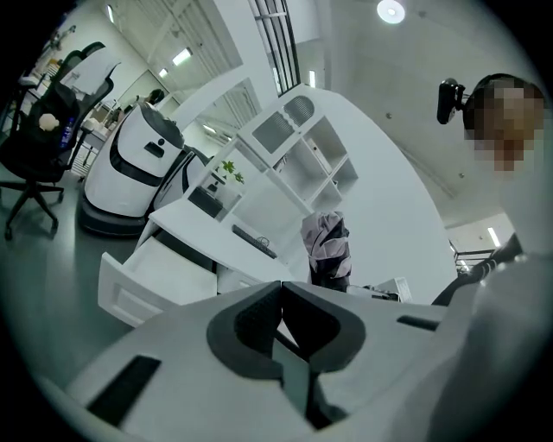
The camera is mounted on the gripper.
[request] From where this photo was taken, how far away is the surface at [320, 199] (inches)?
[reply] About 52.2 in from the camera.
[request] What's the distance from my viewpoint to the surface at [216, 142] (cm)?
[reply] It's about 489.7 cm away.
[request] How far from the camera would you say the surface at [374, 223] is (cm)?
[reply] Approximately 100.1 cm.
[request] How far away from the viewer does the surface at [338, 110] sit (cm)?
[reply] Estimated at 173.5 cm.
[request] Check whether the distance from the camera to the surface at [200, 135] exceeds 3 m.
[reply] yes
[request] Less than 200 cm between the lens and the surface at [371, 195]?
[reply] yes
